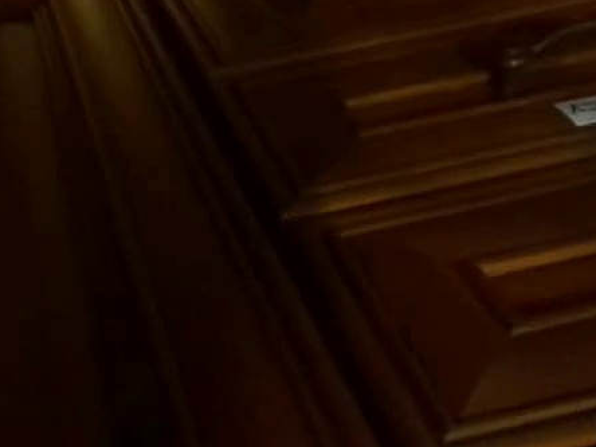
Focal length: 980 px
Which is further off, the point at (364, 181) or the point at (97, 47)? point at (97, 47)
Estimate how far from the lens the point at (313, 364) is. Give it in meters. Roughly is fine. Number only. 0.35
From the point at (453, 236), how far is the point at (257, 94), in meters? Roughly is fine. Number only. 0.18
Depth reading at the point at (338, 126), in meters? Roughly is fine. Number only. 0.51
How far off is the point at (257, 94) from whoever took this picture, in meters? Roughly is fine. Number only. 0.55
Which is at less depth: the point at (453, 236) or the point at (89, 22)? point at (453, 236)
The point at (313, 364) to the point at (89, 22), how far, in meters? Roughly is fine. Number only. 0.41
